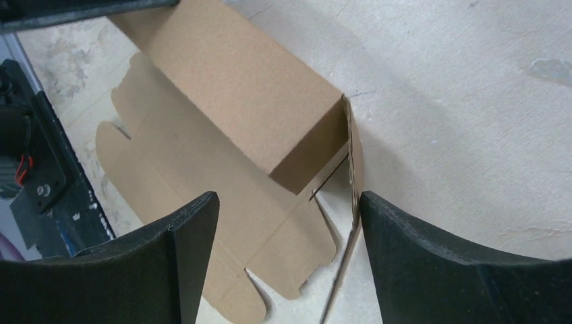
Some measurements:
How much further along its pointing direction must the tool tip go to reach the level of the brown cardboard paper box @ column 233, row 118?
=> About 2cm.
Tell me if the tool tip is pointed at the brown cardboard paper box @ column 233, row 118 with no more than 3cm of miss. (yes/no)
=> No.
